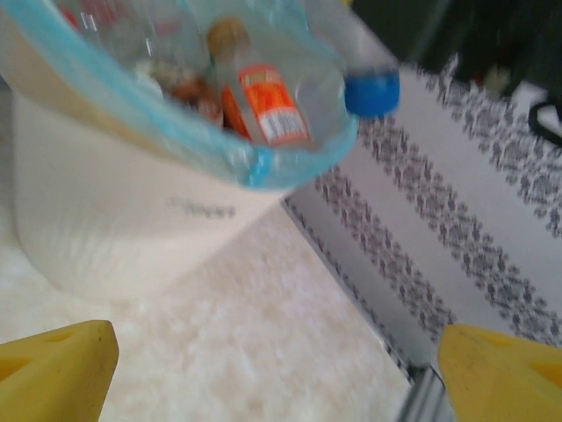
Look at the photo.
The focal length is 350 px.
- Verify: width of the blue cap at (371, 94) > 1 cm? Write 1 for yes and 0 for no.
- 1
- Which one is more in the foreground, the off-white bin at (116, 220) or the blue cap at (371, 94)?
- the blue cap
